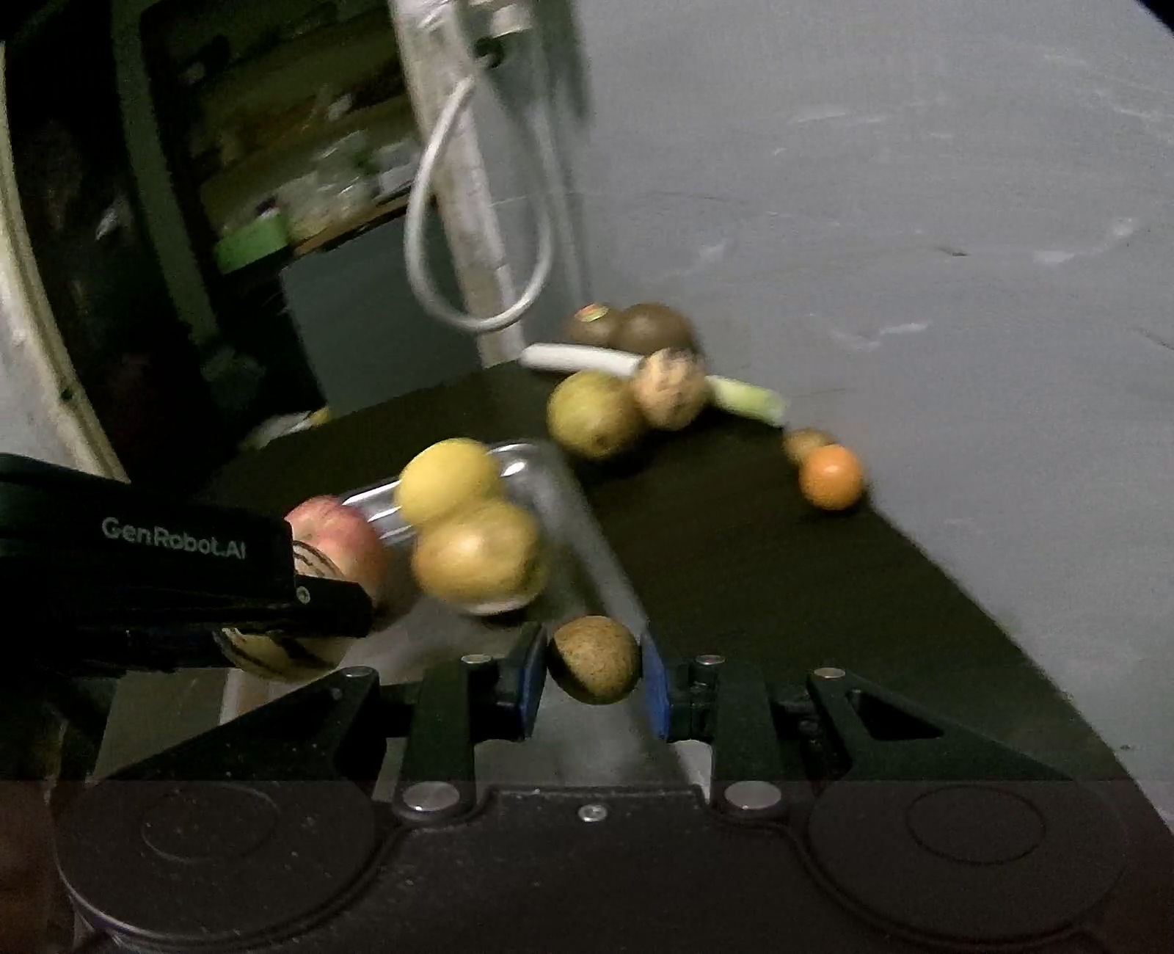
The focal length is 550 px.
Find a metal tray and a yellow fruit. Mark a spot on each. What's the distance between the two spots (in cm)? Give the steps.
Metal tray: at (580, 743), depth ≈ 19.3 cm
Yellow fruit: at (450, 475), depth ≈ 27.2 cm
Offset across the image ≈ 12.5 cm
Depth offset = 27.2 - 19.3 = 7.9 cm
Distance = √(offset across the image² + depth offset²) = √(12.5² + 7.9²) = 14.8 cm
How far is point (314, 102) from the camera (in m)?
1.303
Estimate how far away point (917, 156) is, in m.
0.158
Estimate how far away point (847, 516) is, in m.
0.268
